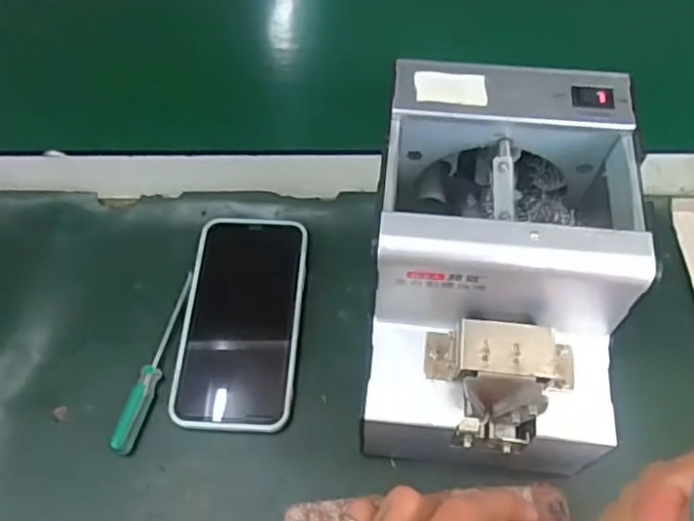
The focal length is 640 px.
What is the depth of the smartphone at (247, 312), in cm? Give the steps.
Edges: (251, 219), (229, 431)
True span across the line of sight ≈ 14.0 cm
Apparent span = √((251 - 229)² + (431 - 219)²) = 213 px
Distance from the camera = focal length · true span / apparent span = 640 · 14.0 / 213 = 42.1 cm
